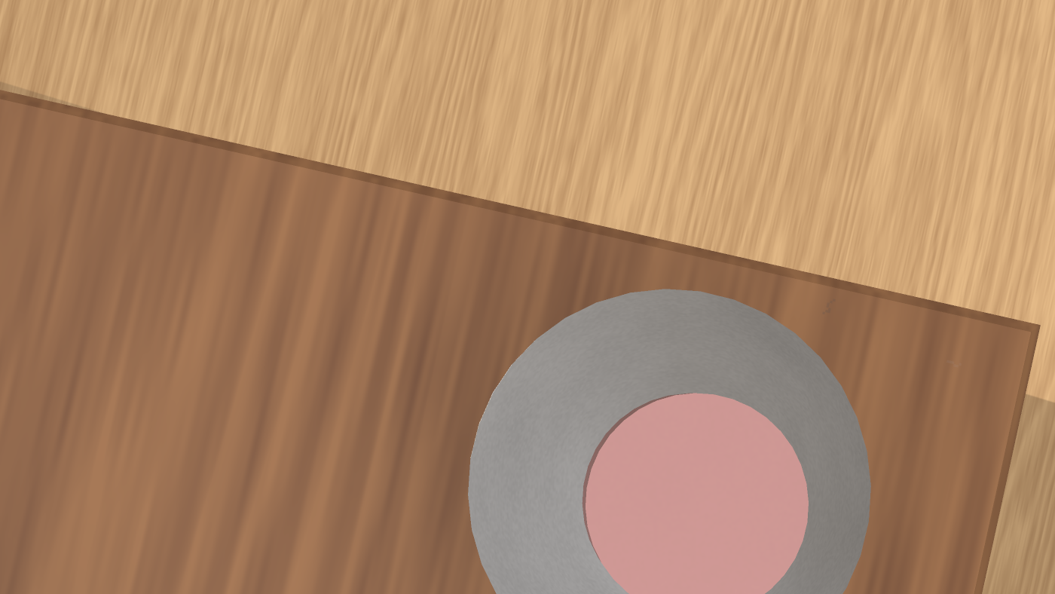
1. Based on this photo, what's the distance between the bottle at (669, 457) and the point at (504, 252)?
19.1 centimetres
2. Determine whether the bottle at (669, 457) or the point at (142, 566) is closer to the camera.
The bottle at (669, 457)
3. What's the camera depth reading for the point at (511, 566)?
40.9 centimetres
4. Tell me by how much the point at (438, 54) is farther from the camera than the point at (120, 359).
78.2 centimetres
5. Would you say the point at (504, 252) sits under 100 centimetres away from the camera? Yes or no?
Yes
